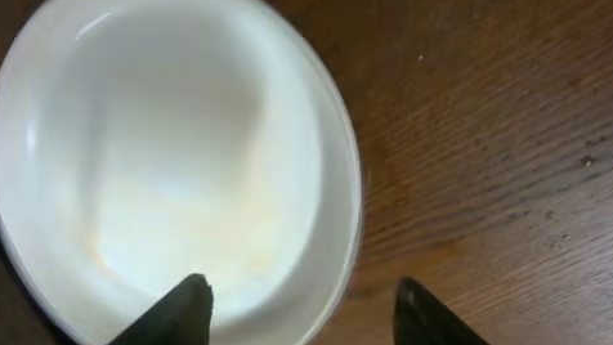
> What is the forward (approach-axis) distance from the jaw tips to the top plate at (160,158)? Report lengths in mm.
118 mm forward.
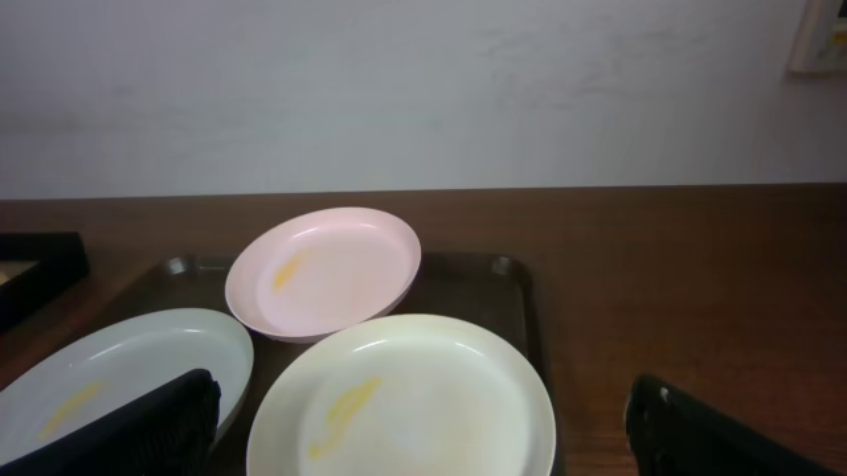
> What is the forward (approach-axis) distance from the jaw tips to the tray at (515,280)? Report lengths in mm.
290 mm forward.
